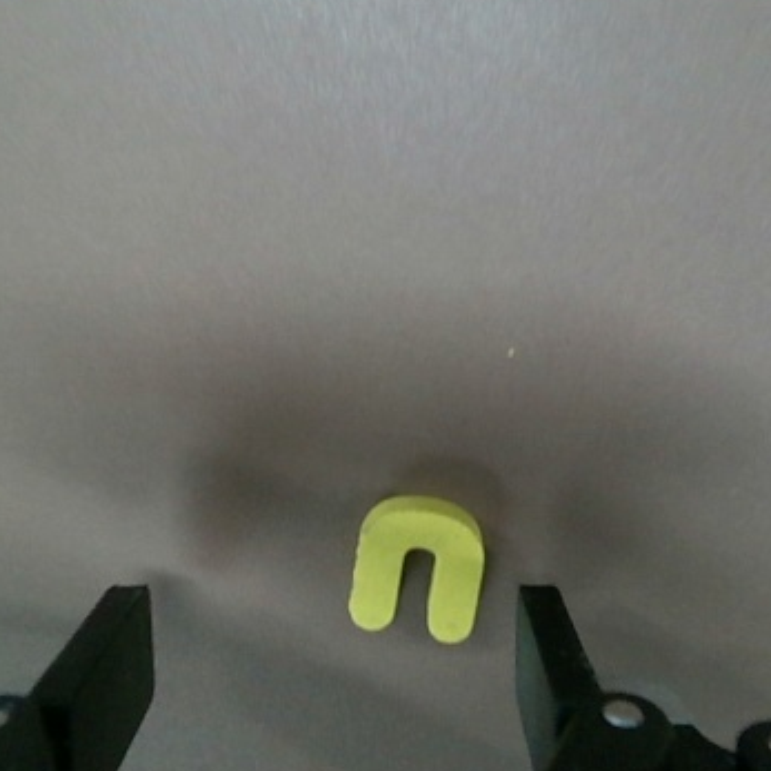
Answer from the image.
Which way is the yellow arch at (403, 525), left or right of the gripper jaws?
right

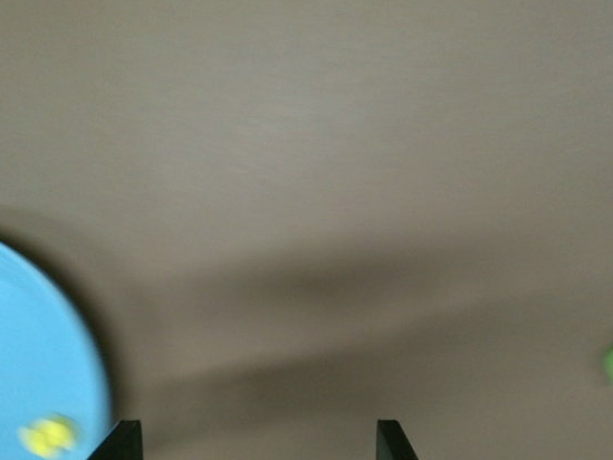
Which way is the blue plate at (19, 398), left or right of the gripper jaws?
left

